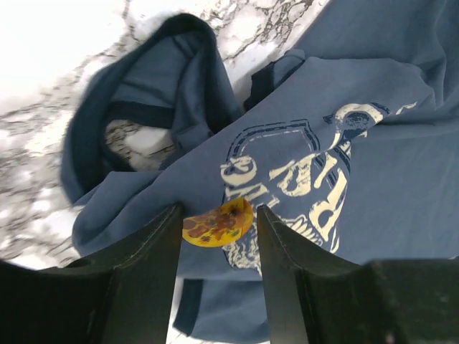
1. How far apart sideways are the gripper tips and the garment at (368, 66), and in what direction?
Looks like 10.0 centimetres to the right.
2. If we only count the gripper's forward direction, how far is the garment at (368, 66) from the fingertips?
9.7 centimetres ahead.
